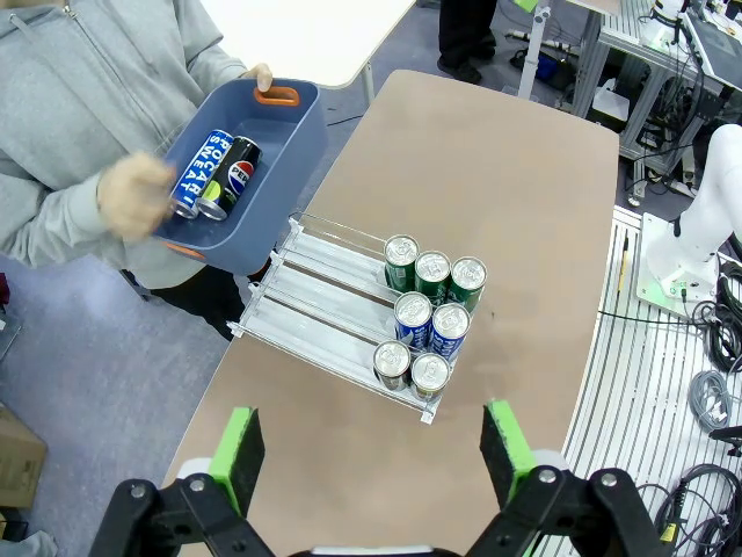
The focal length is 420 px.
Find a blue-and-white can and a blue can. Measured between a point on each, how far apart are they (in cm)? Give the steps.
Blue-and-white can: pixel (413, 308), depth: about 56.9 cm
Blue can: pixel (189, 188), depth: about 54.0 cm
Offset in the image plane: about 35.5 cm
Depth offset = 56.9 - 54.0 = 2.9 cm
Distance = sqrt(offset in the image plane^2 + depth offset^2) = sqrt(35.5^2 + 2.9^2) = 35.6 cm
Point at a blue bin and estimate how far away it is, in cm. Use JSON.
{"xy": [282, 118], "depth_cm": 63.3}
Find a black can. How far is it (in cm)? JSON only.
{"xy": [235, 171], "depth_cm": 56.1}
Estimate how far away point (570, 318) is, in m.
0.69
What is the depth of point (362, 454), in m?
0.62
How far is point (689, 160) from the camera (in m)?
1.72
